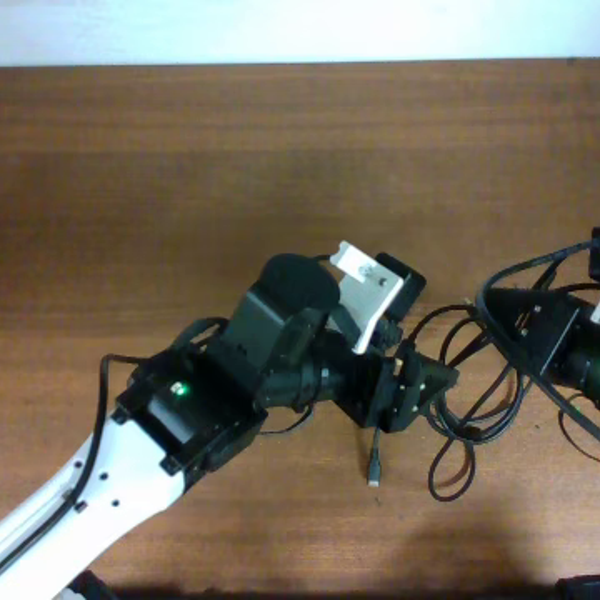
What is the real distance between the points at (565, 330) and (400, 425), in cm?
14.5
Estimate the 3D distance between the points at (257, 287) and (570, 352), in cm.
24.5
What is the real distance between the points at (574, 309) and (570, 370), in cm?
5.1
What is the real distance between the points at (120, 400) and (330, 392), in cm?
17.3
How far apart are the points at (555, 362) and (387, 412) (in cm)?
13.3
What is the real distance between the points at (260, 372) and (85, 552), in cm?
15.5
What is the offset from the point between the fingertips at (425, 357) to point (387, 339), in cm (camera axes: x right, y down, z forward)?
-3.1, -1.5, 2.1
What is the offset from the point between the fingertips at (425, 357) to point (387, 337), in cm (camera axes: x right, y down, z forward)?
-3.1, -1.7, 2.2
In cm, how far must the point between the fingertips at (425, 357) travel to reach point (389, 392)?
8.9
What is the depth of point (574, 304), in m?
0.548
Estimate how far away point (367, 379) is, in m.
0.591
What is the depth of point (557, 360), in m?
0.561
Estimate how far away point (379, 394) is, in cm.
58.5
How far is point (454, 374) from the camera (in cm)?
63.9
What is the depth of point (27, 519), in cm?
44.8
